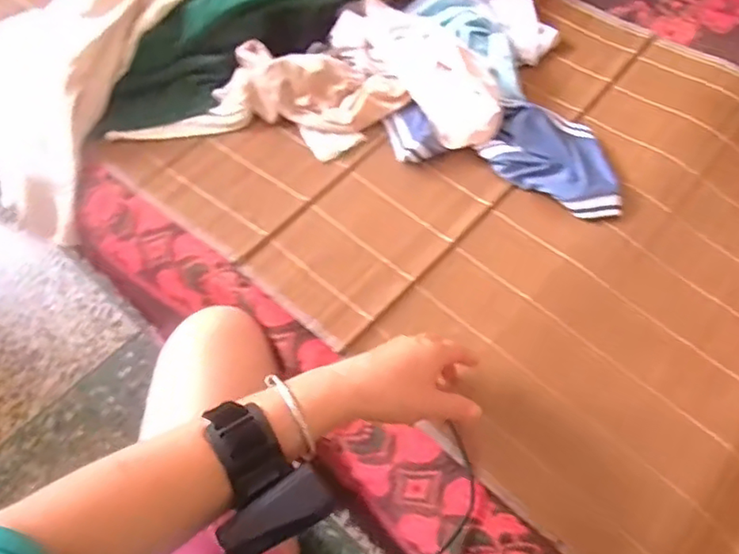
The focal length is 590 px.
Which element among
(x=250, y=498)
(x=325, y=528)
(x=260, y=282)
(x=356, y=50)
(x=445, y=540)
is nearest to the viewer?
(x=250, y=498)

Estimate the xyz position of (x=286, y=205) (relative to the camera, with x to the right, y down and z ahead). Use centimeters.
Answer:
(-9.0, -7.8, 67.4)

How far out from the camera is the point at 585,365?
22.00 inches

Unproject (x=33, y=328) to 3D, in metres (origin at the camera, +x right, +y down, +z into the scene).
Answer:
(-0.582, 0.092, 1.099)

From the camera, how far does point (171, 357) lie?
591 mm

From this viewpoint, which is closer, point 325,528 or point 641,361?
point 641,361

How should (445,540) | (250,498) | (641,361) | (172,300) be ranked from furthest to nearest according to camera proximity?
(172,300), (641,361), (445,540), (250,498)

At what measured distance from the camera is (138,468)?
35.8 cm

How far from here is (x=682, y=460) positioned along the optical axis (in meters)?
0.499

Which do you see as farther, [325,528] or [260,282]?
[325,528]

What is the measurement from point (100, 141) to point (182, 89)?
11.3 cm

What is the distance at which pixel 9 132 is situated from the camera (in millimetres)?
777

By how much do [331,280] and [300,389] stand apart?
0.229 metres

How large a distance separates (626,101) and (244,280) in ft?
1.643

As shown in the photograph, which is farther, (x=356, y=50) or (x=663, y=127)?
(x=356, y=50)

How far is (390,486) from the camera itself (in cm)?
53.0

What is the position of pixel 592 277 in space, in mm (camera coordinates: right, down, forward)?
(231, 1, 592)

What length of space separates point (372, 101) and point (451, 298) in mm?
273

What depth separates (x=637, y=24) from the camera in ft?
2.525

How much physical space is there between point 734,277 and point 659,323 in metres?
0.095

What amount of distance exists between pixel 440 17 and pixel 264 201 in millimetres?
333

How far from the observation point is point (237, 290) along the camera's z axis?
61.7 centimetres

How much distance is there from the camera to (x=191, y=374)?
1.924ft
